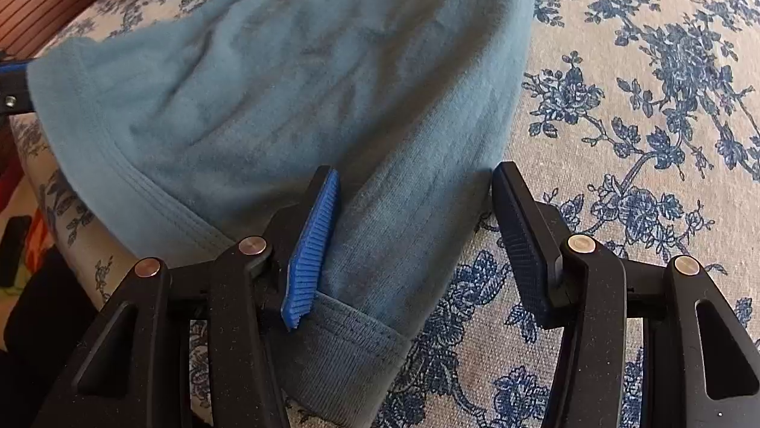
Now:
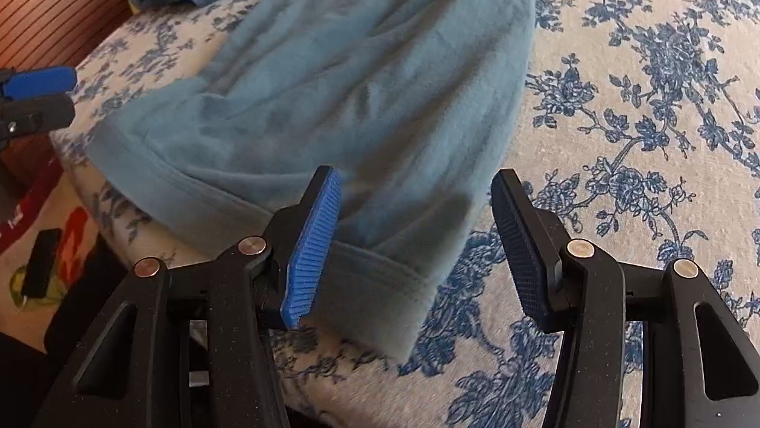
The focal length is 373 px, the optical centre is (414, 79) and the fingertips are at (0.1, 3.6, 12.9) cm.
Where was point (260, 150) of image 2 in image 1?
[223, 145]
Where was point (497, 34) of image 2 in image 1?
[499, 22]
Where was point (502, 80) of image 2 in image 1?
[502, 76]
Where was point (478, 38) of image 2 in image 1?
[477, 27]
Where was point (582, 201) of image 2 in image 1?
[587, 228]
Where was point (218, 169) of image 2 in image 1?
[175, 166]
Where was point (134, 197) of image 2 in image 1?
[82, 192]
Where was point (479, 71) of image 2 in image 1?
[479, 63]
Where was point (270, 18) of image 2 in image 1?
out of view
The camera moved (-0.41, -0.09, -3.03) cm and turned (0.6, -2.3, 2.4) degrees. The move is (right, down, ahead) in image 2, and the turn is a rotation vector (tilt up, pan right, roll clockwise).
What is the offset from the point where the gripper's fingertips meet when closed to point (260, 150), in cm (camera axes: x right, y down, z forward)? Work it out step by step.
Same point in image 1: (223, 145)
Lens distortion: too large to triangulate
Estimated depth ~ 16.7 cm
Right of the camera ~ -7.4 cm
Down from the camera ~ 3.4 cm
Offset = (right, down, depth) - fingertips = (-7.4, 3.4, 16.7) - (0.1, 3.6, 12.9) = (-7.5, -0.2, 3.8) cm
Is that point where the fingertips would close? no
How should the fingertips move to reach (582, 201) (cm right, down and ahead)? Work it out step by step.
Same point in image 1: (587, 228)
Lens distortion: large, but it mostly cancels out here
Corrected for the turn = (587, 228) rotated by (-0.6, 2.3, -2.4) degrees = (613, 228)
Shift in x = 613 - 582 = 31 px
Pixels from centre = 613 - 414 = 199 px
Depth = (focal length * move right - pixels from centre * move ahead) / shift = (373 * (-0.41) - 199 * (-3.03)) / 31 = (-152.93 - (-602.97)) / 31 = 450.04 / 31 = 14.5 cm
Right of the camera ~ 7.4 cm
Down from the camera ~ 5.3 cm
Offset = (right, down, depth) - fingertips = (7.4, 5.3, 14.5) - (0.1, 3.6, 12.9) = (7.3, 1.7, 1.6) cm
Is that point where the fingertips would close? no
